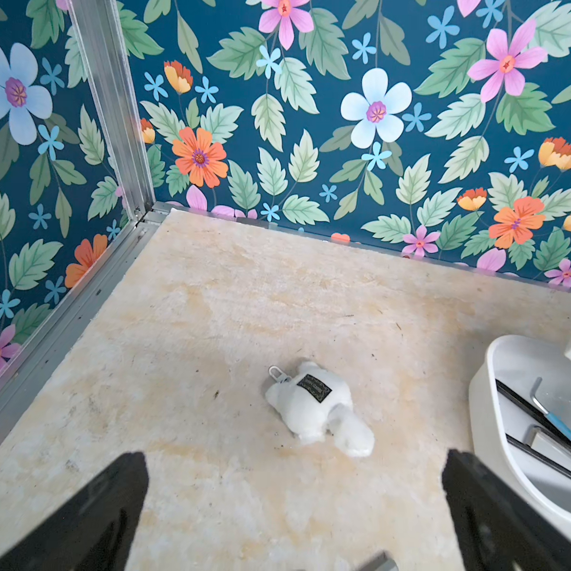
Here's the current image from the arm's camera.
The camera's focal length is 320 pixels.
fingertips → the small white plush toy seen at (311, 397):
197 millimetres.
